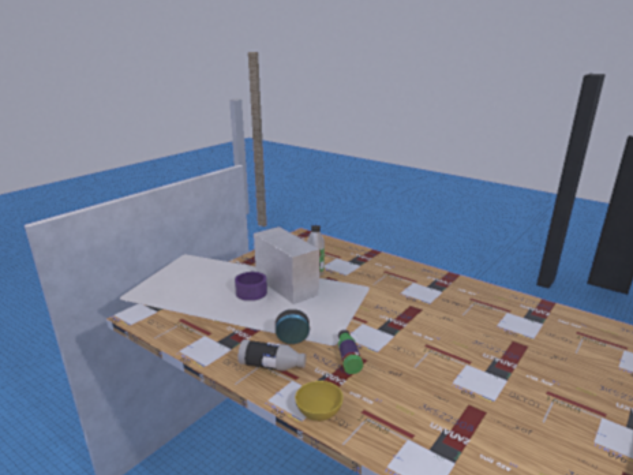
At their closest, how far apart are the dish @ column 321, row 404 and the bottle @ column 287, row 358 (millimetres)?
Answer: 66 mm
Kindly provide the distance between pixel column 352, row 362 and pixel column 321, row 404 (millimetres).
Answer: 126 mm
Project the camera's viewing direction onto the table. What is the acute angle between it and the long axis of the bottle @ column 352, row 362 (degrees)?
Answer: 7 degrees
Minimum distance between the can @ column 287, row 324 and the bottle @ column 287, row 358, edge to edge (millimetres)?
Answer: 49 mm
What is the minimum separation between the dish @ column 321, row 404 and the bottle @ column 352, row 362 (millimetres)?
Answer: 74 mm
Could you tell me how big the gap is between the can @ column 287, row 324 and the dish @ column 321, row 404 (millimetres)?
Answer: 176 mm
